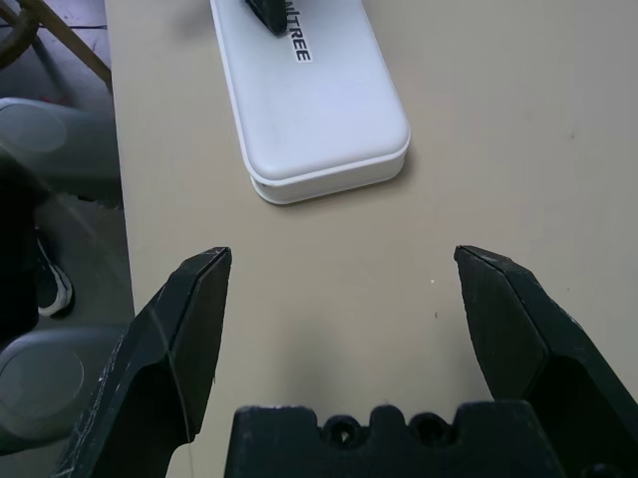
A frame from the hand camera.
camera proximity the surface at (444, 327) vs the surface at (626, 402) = surface at (626, 402)
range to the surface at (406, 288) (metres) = 0.195
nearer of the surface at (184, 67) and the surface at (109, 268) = surface at (184, 67)
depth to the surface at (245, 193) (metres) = 0.215
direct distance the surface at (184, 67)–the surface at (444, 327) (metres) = 0.217
